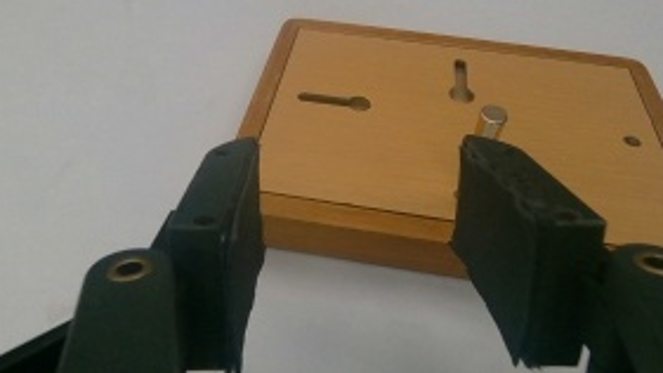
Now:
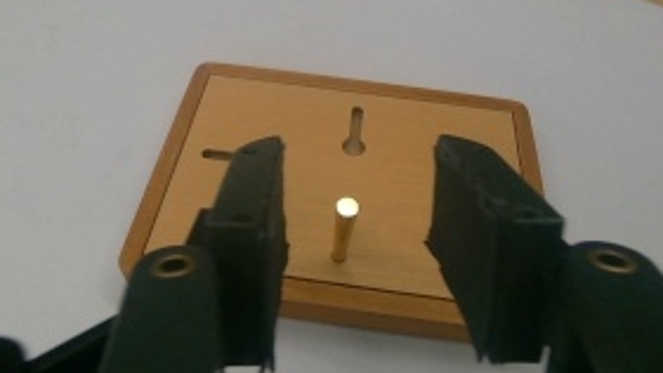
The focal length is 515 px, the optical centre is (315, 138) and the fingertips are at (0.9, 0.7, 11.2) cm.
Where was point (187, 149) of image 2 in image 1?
[281, 93]
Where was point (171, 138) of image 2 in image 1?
[263, 82]
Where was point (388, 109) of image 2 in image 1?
[493, 63]
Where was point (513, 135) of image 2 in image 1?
[635, 89]
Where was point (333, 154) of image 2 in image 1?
[439, 101]
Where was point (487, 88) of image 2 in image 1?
[598, 46]
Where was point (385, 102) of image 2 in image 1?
[489, 57]
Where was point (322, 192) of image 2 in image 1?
[431, 135]
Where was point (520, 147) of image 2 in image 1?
[645, 99]
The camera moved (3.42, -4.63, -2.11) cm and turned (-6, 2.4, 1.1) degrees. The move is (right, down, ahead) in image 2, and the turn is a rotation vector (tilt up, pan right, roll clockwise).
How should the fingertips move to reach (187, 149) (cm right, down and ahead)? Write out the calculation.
Same point in image 1: (281, 93)
Lens distortion: small
With the camera's turn undone = (281, 93) rotated by (6, -2.4, -1.1) degrees = (257, 39)
Parallax in y = 39 − 149 = -110 px
Pixels from centre = 39 − 138 = -99 px
Depth = (focal length × move down − pixels from centre × move ahead) / parallax = (515 × (-4.63) − (-99) × (-2.11)) / (-110) = (-2384.45 − 208.89) / (-110) = -2593.34 / (-110) = 23.6 cm
Right of the camera = (x − centre x) × depth / focal length = (187 − 315) × 23.6 / 515 = -5.9 cm
Down from the camera = (y − centre y) × depth / focal length = (149 − 138) × 23.6 / 515 = 0.5 cm
From the fingertips = (right, down, depth) − fingertips = (-5.9, 0.5, 23.6) − (0.9, 0.7, 11.2) = (-6.8, -0.2, 12.4) cm
If I closed now, would that point be between the fingertips? no
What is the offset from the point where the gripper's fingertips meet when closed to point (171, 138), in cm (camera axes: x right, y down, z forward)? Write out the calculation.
Same point in image 1: (263, 82)
Lens distortion: small
With the camera's turn undone = (263, 82) rotated by (6, -2.4, -1.1) degrees = (238, 27)
Parallax in y = 27 − 138 = -111 px
Pixels from centre = 27 − 138 = -111 px
Depth = (focal length × move down − pixels from centre × move ahead) / parallax = (515 × (-4.63) − (-111) × (-2.11)) / (-111) = (-2384.45 − 234.21) / (-111) = -2618.66 / (-111) = 23.6 cm
Right of the camera = (x − centre x) × depth / focal length = (171 − 315) × 23.6 / 515 = -6.6 cm
Down from the camera = (y − centre y) × depth / focal length = (138 − 138) × 23.6 / 515 = 0.0 cm
From the fingertips = (right, down, depth) − fingertips = (-6.6, 0.0, 23.6) − (0.9, 0.7, 11.2) = (-7.5, -0.7, 12.4) cm
If I closed now, would that point be between the fingertips? no
